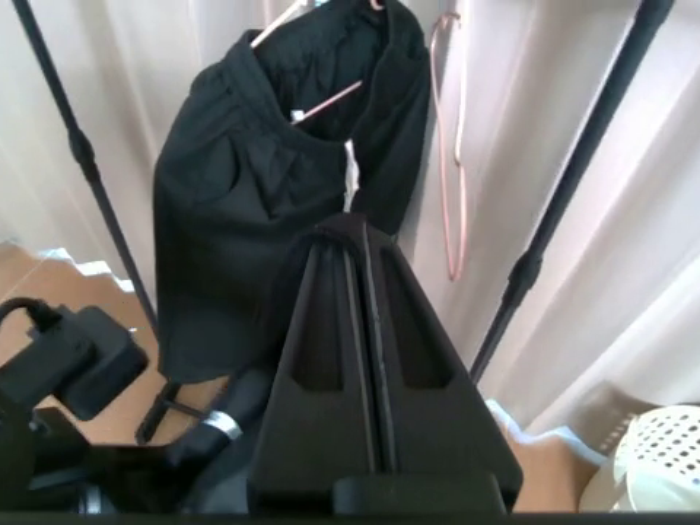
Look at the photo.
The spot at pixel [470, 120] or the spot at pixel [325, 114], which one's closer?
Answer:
spot at pixel [325, 114]
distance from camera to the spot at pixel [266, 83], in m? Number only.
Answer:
0.464
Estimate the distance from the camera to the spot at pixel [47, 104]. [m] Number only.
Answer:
1.067
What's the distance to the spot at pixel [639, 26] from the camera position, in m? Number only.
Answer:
0.404
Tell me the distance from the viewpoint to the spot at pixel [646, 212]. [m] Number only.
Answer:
0.785
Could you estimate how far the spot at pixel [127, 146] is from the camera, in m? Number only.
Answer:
1.090
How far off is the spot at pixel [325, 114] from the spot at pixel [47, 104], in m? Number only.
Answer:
0.844
